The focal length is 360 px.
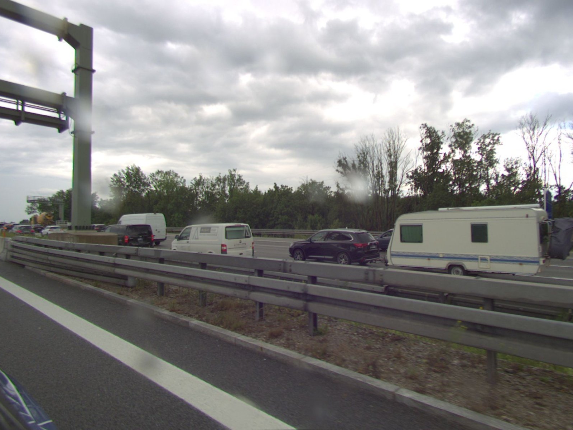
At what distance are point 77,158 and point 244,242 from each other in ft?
25.3

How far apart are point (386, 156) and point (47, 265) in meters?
59.1

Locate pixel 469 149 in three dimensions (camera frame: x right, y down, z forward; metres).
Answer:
(31.81, -11.07, 60.84)

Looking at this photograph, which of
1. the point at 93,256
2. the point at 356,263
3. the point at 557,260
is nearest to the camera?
the point at 93,256

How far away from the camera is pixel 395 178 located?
61325mm

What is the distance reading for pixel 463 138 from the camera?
61.1 metres

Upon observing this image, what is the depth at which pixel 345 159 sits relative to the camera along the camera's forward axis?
6165cm

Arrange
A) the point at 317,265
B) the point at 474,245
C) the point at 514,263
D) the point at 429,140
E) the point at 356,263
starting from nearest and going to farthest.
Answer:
the point at 514,263
the point at 474,245
the point at 356,263
the point at 317,265
the point at 429,140

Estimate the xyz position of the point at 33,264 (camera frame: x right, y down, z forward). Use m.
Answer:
(-7.51, 1.42, 10.91)

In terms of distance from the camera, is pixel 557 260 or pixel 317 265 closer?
pixel 557 260

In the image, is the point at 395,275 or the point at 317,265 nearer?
the point at 395,275

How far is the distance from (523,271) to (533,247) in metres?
0.76

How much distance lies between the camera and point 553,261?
10202 mm

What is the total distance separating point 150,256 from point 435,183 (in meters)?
57.8

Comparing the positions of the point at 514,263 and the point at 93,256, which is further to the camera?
the point at 514,263

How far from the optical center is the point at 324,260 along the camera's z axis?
16.5 m

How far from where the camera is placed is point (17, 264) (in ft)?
39.7

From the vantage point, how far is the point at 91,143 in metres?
15.4

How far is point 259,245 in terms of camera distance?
634 inches

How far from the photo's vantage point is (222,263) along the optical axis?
485 inches

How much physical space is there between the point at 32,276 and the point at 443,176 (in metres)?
65.8

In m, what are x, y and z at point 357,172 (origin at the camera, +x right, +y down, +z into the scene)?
(15.05, -8.66, 74.44)

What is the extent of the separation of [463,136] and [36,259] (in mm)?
64792
